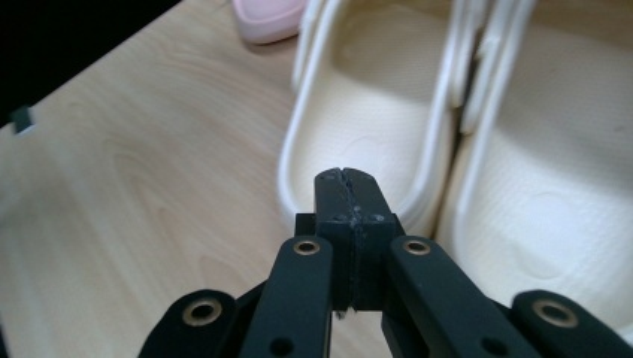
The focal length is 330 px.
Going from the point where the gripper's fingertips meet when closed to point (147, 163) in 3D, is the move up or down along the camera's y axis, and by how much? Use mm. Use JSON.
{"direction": "up", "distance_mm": 22}

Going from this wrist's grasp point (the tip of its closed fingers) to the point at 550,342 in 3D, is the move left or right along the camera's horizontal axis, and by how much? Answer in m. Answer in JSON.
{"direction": "right", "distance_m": 0.028}

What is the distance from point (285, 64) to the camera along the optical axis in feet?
0.97

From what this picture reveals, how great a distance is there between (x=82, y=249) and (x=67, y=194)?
0.215ft

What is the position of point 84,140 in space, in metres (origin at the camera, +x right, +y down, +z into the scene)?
(-0.222, -0.037, 0.310)

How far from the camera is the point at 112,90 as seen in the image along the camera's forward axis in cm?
34.5

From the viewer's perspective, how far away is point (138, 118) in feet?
1.01

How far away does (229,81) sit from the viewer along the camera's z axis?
305 mm

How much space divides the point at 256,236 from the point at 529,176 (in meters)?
0.17

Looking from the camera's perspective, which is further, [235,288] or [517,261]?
[235,288]

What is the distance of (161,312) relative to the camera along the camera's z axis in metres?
0.20

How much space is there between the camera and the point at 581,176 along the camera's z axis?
0.580 ft

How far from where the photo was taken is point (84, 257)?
0.23 m

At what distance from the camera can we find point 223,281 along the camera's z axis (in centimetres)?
19.9

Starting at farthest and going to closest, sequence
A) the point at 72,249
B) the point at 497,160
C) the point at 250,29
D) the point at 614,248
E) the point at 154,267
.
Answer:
the point at 250,29 > the point at 72,249 > the point at 154,267 > the point at 497,160 > the point at 614,248

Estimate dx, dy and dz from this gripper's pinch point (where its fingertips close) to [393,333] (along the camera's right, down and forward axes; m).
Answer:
(0.008, 0.025, -0.042)

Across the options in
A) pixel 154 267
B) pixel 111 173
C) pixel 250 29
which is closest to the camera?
pixel 154 267

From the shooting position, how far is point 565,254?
163 mm

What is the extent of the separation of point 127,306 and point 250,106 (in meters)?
0.17

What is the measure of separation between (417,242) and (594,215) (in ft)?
0.51

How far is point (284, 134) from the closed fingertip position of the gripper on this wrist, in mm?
150

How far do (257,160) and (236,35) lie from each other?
177mm

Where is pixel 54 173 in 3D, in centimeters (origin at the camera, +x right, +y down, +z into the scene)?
(-23.8, -0.5, 29.4)

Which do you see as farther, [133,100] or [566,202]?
[133,100]

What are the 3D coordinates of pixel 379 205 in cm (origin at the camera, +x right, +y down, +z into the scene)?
(1.7, 0.7, 8.5)

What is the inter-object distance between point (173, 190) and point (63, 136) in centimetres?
16.9

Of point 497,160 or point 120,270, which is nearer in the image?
point 497,160
